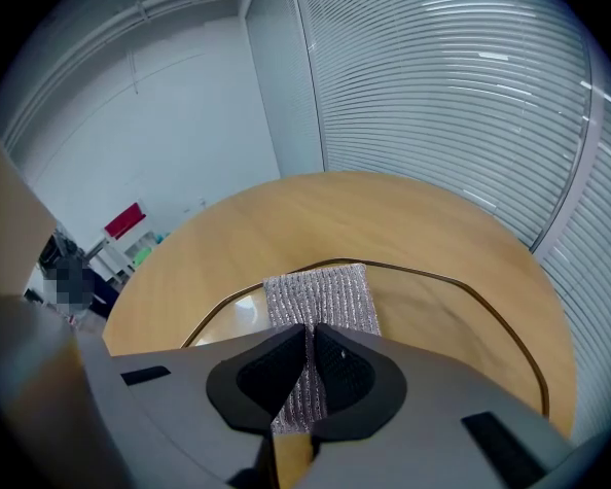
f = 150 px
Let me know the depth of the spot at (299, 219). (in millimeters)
327 mm.
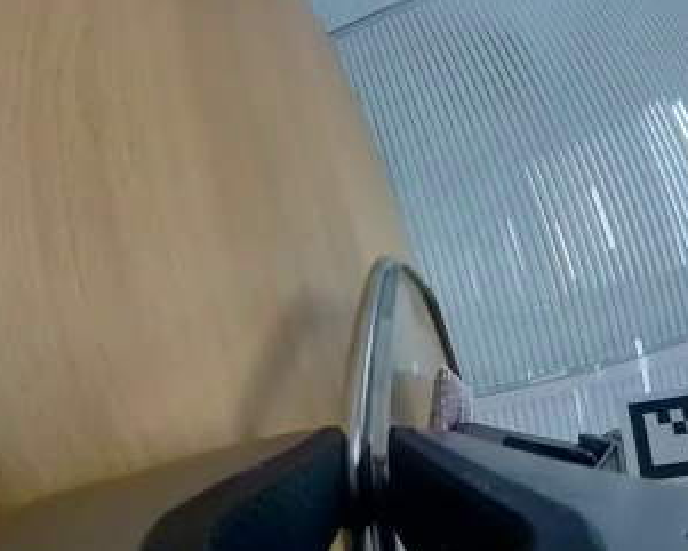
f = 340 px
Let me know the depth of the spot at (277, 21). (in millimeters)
317 mm.
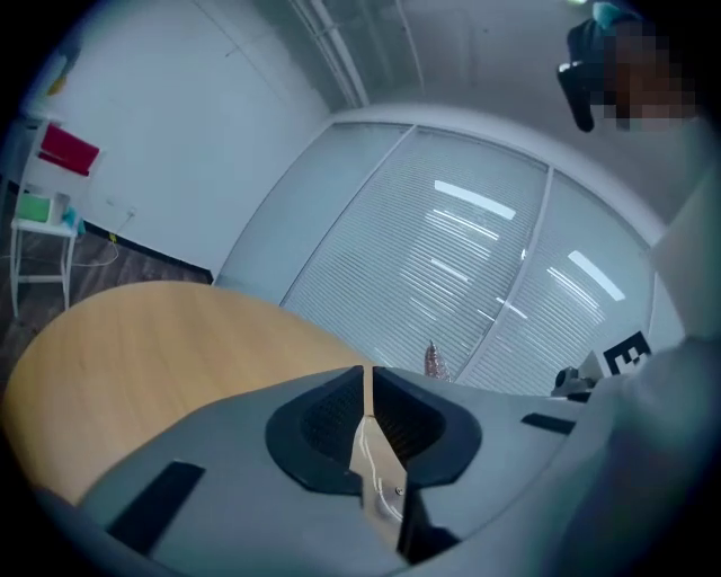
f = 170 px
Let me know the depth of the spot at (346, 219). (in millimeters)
1041 mm.
